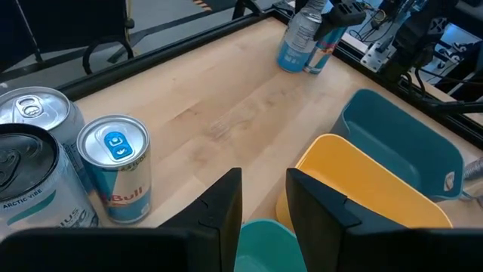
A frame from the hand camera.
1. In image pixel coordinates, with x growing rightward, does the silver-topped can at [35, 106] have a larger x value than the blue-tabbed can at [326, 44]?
No
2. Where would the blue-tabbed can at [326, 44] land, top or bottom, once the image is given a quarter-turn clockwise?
Bottom
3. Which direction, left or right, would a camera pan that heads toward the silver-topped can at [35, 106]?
Left
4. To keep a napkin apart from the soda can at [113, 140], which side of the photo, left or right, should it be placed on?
Right
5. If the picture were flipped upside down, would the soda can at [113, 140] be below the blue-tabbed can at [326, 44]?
No
